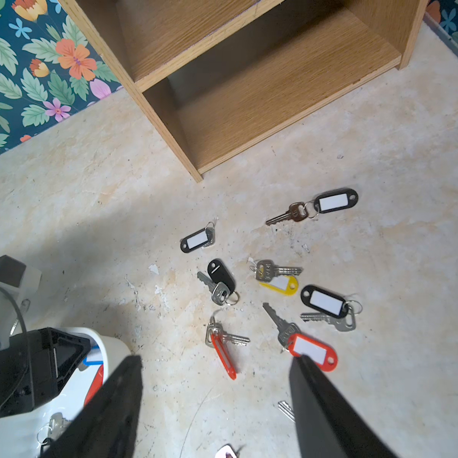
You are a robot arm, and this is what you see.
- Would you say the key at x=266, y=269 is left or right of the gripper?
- right
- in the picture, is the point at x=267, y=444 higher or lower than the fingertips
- lower
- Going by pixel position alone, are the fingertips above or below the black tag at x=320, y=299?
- below
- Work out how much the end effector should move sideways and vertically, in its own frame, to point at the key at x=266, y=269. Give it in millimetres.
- right 69 millimetres; down 96 millimetres
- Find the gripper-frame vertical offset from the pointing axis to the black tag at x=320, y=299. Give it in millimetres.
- down 103 millimetres
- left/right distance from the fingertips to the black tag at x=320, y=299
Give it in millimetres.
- right 119 millimetres
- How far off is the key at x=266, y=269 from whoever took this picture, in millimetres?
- 310 millimetres
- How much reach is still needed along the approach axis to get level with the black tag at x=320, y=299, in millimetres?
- 151 millimetres
